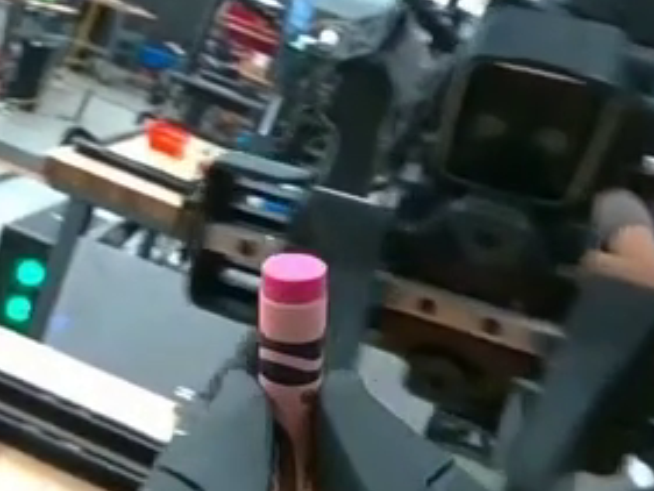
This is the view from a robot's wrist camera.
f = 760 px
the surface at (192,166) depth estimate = 204 cm.
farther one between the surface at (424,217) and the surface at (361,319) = The surface at (424,217).
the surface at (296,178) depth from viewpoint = 26 cm.
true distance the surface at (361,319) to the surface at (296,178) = 7 cm.
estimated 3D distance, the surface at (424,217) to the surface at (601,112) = 6 cm.
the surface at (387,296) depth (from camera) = 24 cm.
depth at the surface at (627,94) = 23 cm.
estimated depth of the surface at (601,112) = 23 cm.
